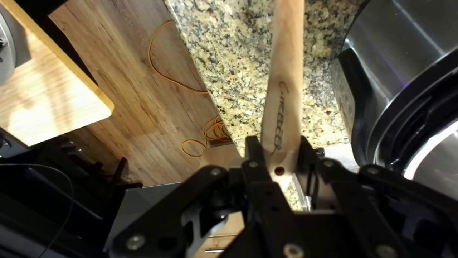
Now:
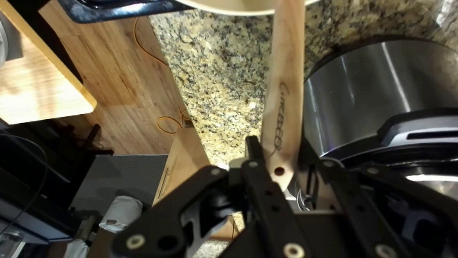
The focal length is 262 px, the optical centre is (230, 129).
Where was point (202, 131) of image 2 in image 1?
[232, 124]
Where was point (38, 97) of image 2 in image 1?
[53, 107]
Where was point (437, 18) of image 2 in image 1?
out of view
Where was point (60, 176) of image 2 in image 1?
[92, 213]
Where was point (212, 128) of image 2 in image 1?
[242, 117]
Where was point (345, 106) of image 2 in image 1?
[425, 18]
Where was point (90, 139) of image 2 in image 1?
[118, 174]
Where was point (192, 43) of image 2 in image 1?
[210, 9]
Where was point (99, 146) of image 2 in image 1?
[127, 180]
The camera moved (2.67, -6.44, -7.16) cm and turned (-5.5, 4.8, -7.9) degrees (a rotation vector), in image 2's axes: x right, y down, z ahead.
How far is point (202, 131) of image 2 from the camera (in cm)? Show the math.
Same point in image 1: (232, 124)
Lens distortion: small
Corrected for the turn = (232, 124) rotated by (5.5, -4.8, 7.9) degrees = (212, 98)
Shift in y = 98 - 131 = -33 px
Pixels from centre = 98 - 129 = -31 px
Depth = (focal length · move down - pixels from centre · move ahead) / shift = (262 · (-6.44) - (-31) · (-7.16)) / (-33) = (-1687.28 - 221.96) / (-33) = -1909.24 / (-33) = 57.9 cm
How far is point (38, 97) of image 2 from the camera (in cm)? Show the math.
Same point in image 1: (53, 107)
Lens distortion: small
Corrected for the turn = (53, 107) rotated by (5.5, -4.8, 7.9) degrees = (22, 51)
Shift in y = 51 - 97 = -46 px
Pixels from centre = 51 - 129 = -78 px
Depth = (focal length · move down - pixels from centre · move ahead) / shift = (262 · (-6.44) - (-78) · (-7.16)) / (-46) = (-1687.28 - 558.48) / (-46) = -2245.76 / (-46) = 48.8 cm
